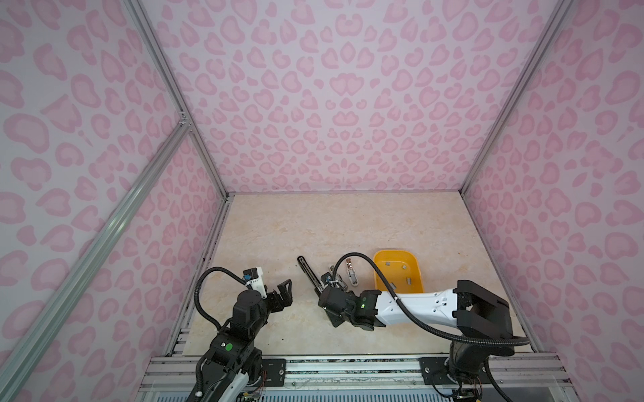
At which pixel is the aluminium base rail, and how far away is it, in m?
(522, 376), 0.745 m
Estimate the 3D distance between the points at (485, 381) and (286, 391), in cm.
58.0
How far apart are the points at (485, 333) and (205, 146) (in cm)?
111.7
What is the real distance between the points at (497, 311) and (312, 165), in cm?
88.4
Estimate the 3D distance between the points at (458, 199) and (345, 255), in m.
0.787
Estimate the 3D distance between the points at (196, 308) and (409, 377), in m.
0.623
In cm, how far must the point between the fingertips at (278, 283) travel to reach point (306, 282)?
14.9
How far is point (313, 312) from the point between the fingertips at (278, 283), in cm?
16.8
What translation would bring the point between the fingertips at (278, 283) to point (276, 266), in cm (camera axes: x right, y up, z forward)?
-4.1, 2.1, 17.1
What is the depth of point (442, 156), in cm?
112.0
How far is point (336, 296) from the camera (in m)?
0.626
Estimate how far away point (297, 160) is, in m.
1.130
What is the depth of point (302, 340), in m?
0.810
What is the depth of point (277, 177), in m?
1.198
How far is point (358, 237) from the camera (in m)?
1.069
